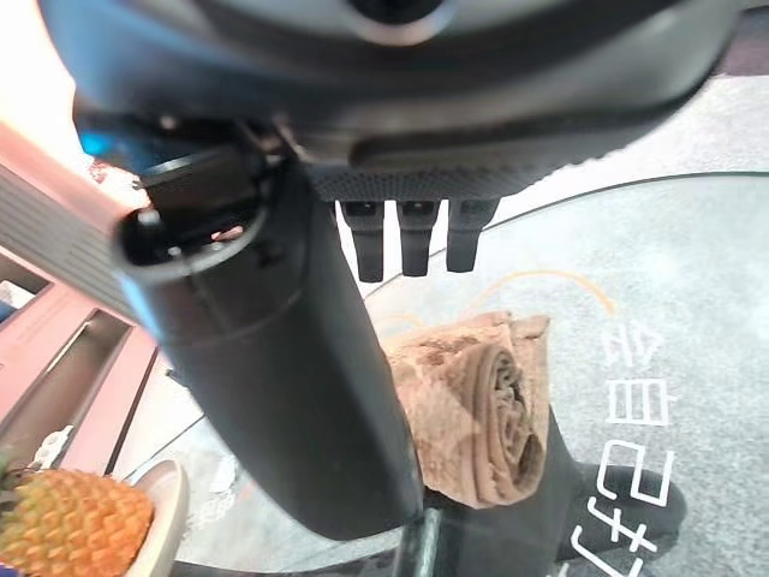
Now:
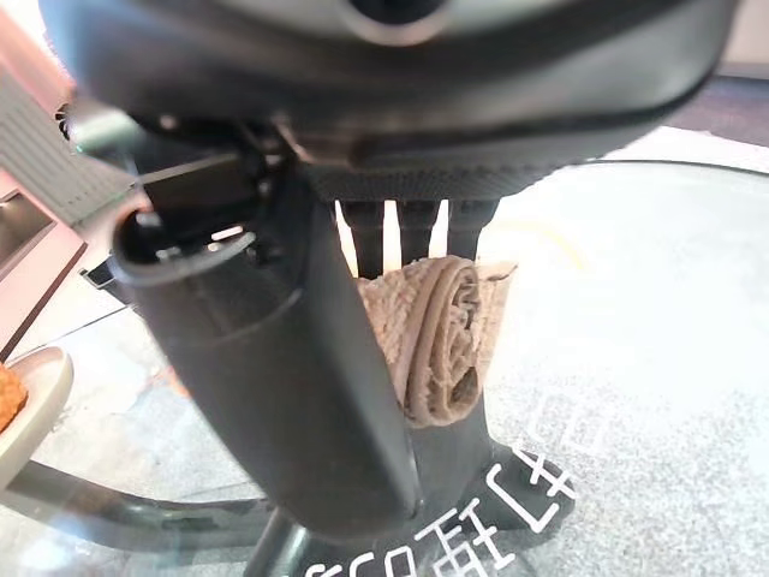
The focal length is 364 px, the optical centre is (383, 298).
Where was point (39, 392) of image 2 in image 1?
[163, 503]
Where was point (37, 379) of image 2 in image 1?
[159, 491]
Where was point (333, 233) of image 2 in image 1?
on the gripper
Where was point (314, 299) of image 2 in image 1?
on the gripper
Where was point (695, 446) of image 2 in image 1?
out of view
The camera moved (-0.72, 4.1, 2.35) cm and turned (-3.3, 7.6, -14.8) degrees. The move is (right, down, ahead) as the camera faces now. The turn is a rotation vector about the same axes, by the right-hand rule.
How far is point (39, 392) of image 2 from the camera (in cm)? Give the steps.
Match in image 1: (163, 503)
Lens distortion: small
With the camera's turn undone = (163, 503) rotated by (3.3, -7.6, 14.8) degrees = (51, 423)
Shift in y = 423 - 392 = 31 px
Pixels from centre = 423 - 298 = 125 px
Depth = (focal length * move down - pixels from centre * move ahead) / shift = (364 * 4.1 - 125 * 2.35) / 31 = (1492.4 - 293.75) / 31 = 1198.65 / 31 = 38.7 cm
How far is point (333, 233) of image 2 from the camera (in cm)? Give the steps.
Match in image 1: it moves with the camera, so can't triangulate
Depth ~ 7.2 cm
